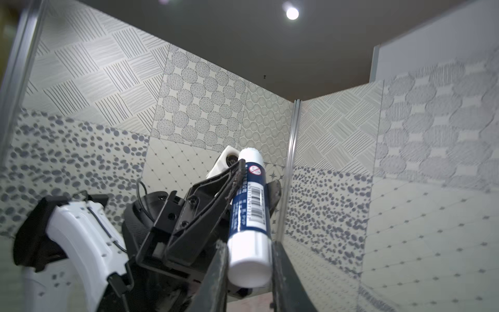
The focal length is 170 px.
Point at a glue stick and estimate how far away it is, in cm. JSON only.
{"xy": [250, 243], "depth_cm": 8.3}
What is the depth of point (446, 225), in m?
0.44
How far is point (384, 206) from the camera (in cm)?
56.3
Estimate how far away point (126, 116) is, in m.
0.59
